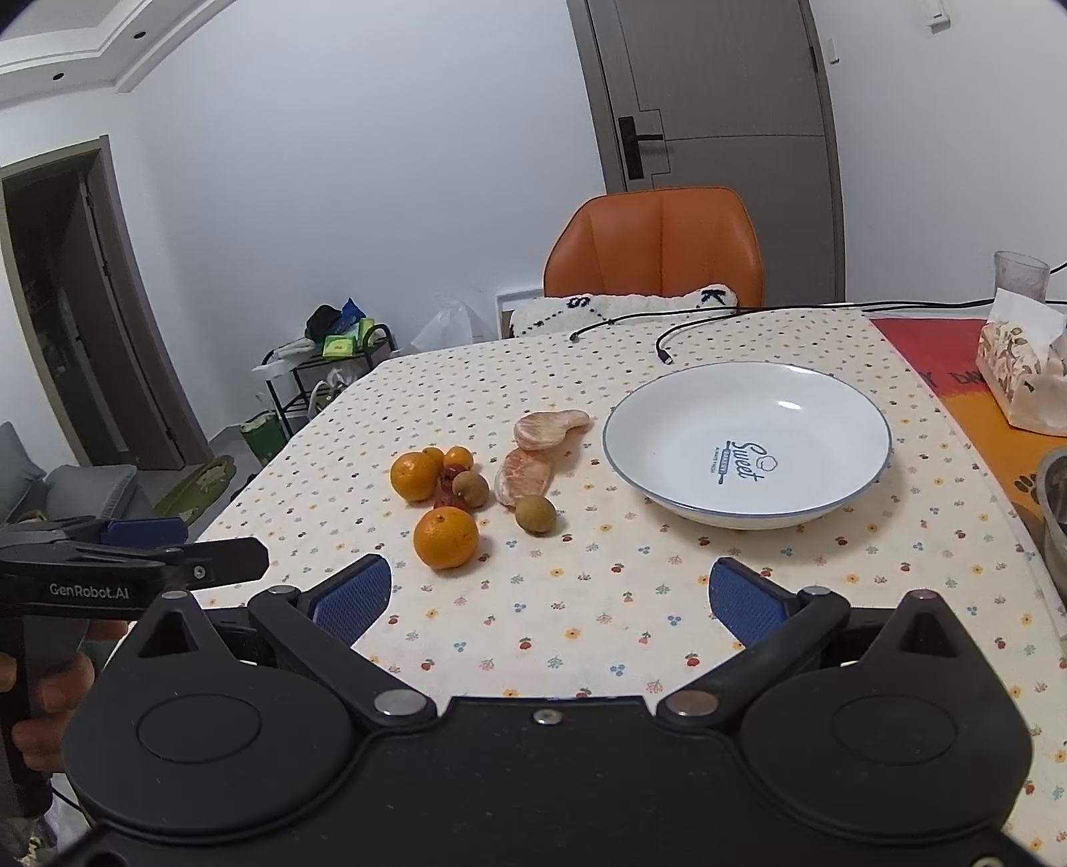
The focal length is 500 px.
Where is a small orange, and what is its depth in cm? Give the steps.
Location: (413, 473)
Opposite edges: (414, 452), (414, 502)
Span in pixels = 502 − 452 = 50 px
Real span ≈ 4.0 cm
Distance from the camera = focal length × real span / span in pixels = 500 × 4.0 / 50 = 40.0 cm
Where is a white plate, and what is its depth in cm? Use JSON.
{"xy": [731, 443], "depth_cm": 36.9}
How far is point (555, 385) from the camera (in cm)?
53.5
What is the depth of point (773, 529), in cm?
28.8
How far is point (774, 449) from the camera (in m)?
0.350
